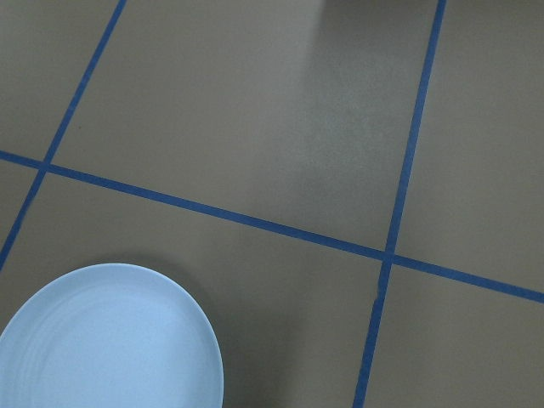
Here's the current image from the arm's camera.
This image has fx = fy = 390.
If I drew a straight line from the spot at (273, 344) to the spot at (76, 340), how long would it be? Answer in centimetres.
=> About 20.1 cm apart.
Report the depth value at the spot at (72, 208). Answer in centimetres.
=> About 44.3 cm from the camera.
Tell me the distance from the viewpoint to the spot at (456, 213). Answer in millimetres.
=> 421 mm from the camera.
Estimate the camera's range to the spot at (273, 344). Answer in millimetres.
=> Approximately 396 mm.
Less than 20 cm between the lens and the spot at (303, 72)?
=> No
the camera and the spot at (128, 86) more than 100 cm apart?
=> No
